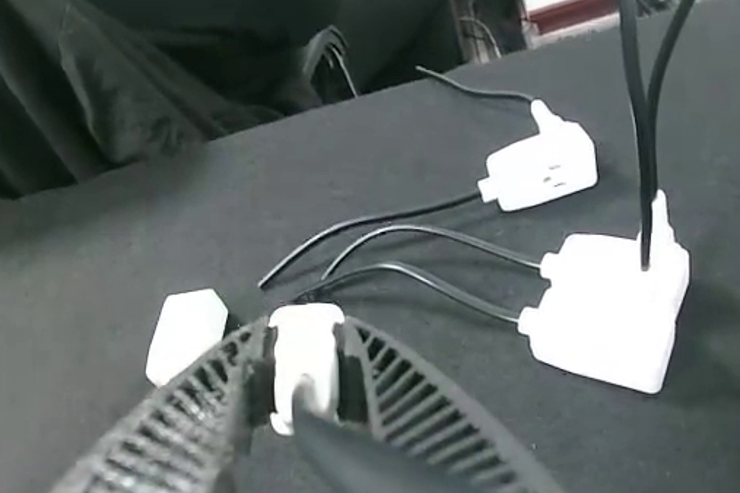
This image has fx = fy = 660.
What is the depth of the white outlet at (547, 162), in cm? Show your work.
Physical span ≈ 5.2 cm
Endpoints: (508, 212), (579, 123)
Span in pixels = √((579 - 508)² + (212 - 123)²) = 114 px
Depth = focal length · physical span / span in pixels = 660 · 5.2 / 114 = 30.1 cm
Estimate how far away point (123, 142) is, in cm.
45.3
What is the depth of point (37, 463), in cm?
33.5
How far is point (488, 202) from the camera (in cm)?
33.2
